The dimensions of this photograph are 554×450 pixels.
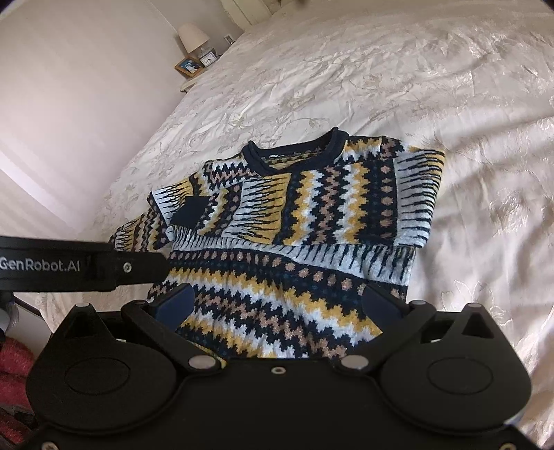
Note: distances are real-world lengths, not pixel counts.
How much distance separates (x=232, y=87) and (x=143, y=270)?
84.2 centimetres

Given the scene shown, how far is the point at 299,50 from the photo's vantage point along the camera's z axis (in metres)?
0.709

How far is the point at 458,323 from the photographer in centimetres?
6.5

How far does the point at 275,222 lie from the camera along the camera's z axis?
33.4 centimetres

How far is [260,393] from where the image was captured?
4.7 centimetres

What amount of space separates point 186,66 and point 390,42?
1.706 meters

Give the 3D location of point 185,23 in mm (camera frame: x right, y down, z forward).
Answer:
(-705, -1510, 1395)

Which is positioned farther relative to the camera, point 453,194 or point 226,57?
point 226,57

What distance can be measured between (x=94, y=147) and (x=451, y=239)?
5.631 feet

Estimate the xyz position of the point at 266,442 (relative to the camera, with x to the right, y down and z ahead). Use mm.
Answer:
(-2, 38, 34)

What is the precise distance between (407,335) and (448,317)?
2.4cm

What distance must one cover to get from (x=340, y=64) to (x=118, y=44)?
1687 millimetres

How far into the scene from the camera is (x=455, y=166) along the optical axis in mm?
248

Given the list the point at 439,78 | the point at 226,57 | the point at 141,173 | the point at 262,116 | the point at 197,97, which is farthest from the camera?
the point at 226,57

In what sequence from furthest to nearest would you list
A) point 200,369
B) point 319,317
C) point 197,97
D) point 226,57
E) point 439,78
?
point 226,57 > point 197,97 > point 439,78 > point 319,317 > point 200,369

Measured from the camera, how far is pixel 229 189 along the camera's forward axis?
0.425 meters

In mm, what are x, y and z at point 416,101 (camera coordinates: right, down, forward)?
(212, -192, 328)

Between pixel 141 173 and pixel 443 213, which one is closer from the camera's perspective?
pixel 443 213

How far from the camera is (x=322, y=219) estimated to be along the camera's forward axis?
29.5 centimetres

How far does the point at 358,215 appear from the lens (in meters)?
0.270

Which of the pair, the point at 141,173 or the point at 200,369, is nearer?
the point at 200,369

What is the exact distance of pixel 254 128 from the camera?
1.688ft

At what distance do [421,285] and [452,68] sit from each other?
413 mm
